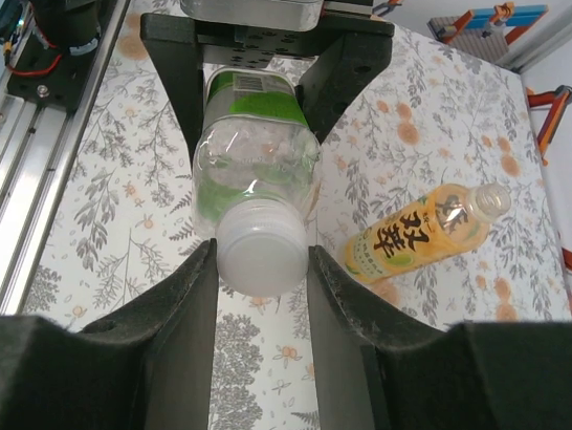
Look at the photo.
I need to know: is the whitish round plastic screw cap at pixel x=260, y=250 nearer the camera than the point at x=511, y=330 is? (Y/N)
N
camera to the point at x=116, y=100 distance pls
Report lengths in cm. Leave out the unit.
46.3
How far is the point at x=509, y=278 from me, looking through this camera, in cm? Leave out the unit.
60.3
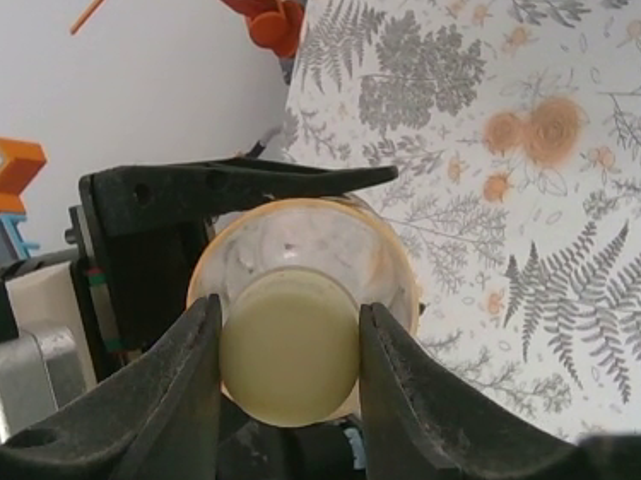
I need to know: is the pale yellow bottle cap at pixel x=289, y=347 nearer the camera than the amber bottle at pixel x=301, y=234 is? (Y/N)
Y
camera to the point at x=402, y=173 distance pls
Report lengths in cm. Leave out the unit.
56.4
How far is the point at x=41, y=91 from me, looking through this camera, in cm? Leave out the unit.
67.2
